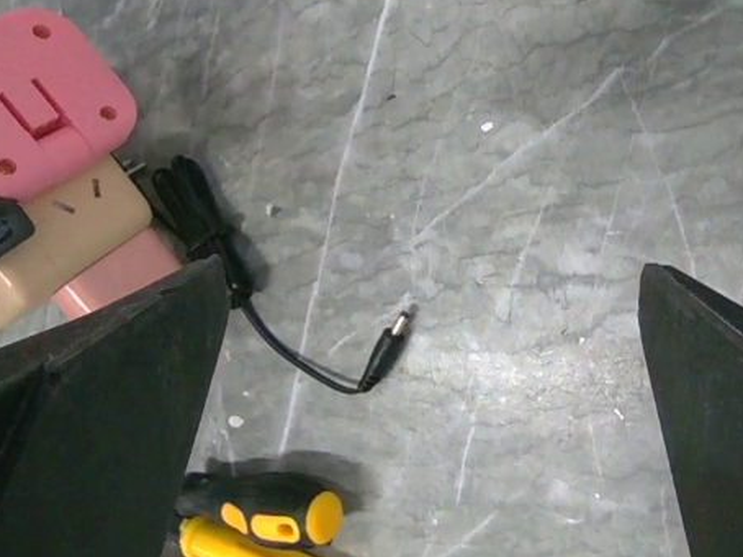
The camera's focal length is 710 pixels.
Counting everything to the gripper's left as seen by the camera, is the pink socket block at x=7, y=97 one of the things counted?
yes
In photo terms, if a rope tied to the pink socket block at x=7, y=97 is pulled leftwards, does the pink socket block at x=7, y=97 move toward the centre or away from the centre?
away from the centre
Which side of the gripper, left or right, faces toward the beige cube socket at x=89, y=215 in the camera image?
left
